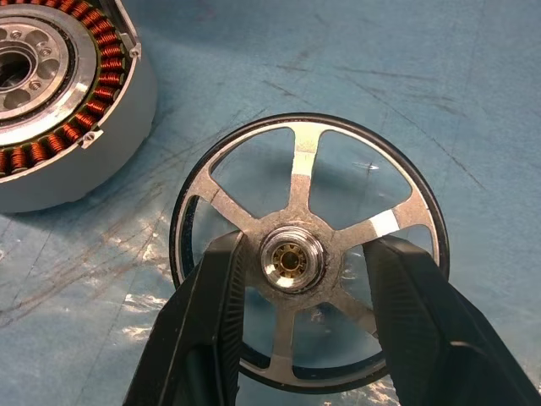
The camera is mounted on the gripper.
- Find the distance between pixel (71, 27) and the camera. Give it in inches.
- 5.5in.
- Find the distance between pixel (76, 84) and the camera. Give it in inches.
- 5.2in.
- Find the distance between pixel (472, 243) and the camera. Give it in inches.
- 6.1in.
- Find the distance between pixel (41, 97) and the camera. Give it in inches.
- 5.1in.
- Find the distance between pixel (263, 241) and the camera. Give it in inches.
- 3.8in.
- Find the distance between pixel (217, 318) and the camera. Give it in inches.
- 2.4in.
